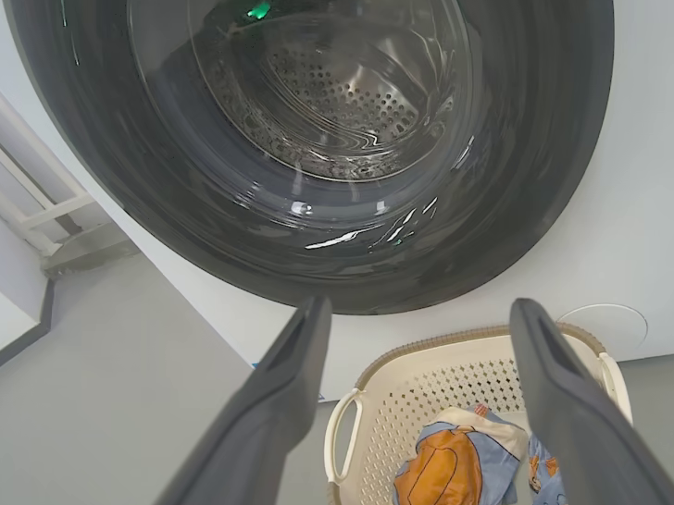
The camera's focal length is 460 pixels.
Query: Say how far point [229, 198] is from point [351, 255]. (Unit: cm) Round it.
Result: Just about 15 cm.
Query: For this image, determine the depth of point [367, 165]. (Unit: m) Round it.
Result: Maybe 0.49 m.
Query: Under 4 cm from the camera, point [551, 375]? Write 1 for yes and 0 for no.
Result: 0
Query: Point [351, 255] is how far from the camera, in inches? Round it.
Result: Point [351, 255] sits about 19 in away.
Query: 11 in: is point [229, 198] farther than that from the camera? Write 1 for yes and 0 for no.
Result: 1
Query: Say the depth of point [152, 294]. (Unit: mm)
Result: It's roughly 1455 mm from the lens.
